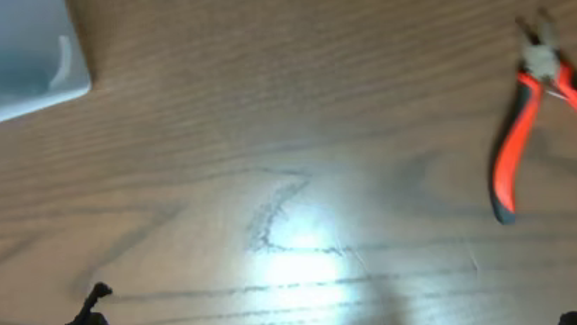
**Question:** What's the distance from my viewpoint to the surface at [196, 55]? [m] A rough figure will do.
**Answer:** 0.27 m

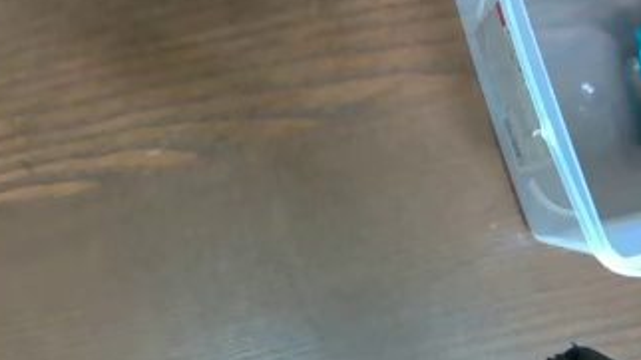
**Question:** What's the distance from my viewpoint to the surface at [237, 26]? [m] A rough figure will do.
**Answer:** 0.38 m

